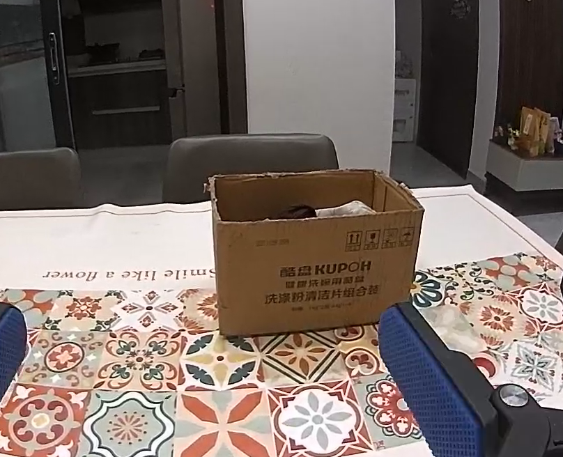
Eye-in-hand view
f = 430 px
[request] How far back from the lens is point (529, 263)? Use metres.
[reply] Seen from the camera, point (529, 263) lies at a depth of 0.637 m.
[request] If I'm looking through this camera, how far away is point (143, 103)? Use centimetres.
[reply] Seen from the camera, point (143, 103) lies at a depth of 333.5 cm.
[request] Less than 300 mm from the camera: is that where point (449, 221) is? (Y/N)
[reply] N.
